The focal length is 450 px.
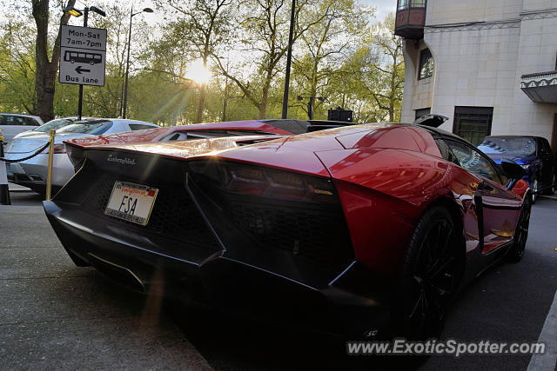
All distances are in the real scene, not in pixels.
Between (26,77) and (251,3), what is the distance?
23718mm

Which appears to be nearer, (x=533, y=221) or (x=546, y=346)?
(x=546, y=346)

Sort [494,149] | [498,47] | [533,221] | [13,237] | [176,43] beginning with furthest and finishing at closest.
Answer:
[176,43], [498,47], [494,149], [533,221], [13,237]

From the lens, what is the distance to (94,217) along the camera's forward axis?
2.51 m

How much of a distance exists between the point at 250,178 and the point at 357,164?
0.48m

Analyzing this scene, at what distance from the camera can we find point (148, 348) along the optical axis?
6.99ft

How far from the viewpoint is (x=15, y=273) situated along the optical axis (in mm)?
3010

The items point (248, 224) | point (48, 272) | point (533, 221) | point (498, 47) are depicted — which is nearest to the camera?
point (248, 224)

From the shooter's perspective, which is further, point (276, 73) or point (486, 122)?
point (276, 73)

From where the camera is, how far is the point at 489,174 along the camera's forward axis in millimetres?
3949

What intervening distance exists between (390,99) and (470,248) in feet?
125

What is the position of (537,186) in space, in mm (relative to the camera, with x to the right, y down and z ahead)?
(6996, 24, 12125)

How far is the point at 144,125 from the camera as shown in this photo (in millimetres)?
8562

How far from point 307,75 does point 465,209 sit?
93.9 ft

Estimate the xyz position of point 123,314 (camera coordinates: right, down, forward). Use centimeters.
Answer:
(-85, 71, 247)

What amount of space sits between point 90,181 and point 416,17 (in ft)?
80.8

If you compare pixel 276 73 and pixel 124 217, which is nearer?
pixel 124 217

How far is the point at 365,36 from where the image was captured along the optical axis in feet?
106

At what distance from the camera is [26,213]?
18.6 feet

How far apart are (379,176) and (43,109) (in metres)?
18.3

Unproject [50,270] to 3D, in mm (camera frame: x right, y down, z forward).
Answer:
(-1587, 592, 3117)

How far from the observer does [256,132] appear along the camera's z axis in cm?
435

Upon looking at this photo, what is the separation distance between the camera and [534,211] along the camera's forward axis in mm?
9555
